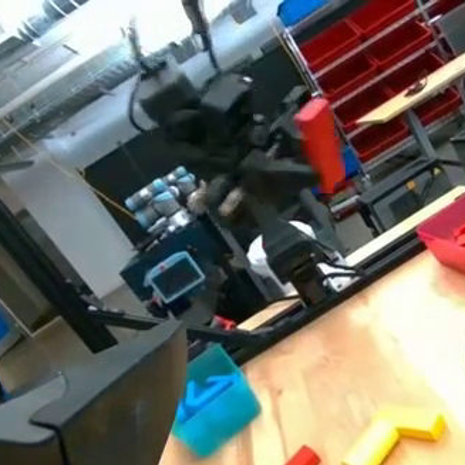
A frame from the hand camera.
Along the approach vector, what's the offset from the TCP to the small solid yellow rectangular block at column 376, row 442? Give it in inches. 10.8 in
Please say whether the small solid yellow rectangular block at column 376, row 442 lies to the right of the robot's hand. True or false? True
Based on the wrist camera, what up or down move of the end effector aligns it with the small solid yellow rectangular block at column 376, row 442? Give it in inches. Down by 11.2 in
